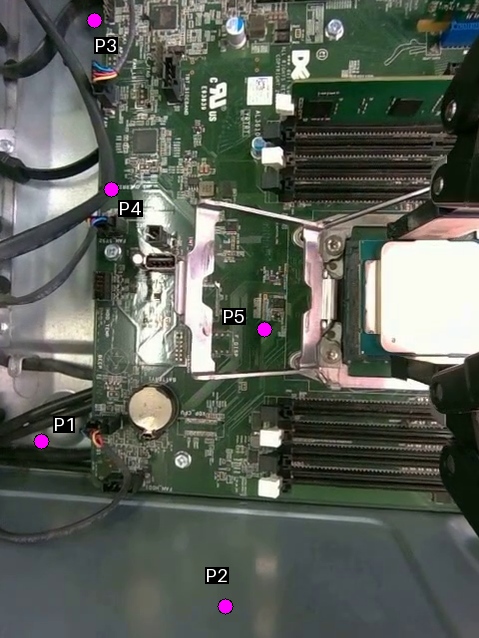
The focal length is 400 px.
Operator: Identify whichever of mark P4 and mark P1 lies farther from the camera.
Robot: Mark P1.
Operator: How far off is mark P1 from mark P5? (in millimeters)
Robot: About 131 millimeters.
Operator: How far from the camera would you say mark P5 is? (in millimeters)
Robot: About 177 millimeters.
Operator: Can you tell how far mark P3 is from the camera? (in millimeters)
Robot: About 197 millimeters.
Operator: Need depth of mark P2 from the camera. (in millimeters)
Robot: About 114 millimeters.
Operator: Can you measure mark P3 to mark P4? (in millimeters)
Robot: About 100 millimeters.
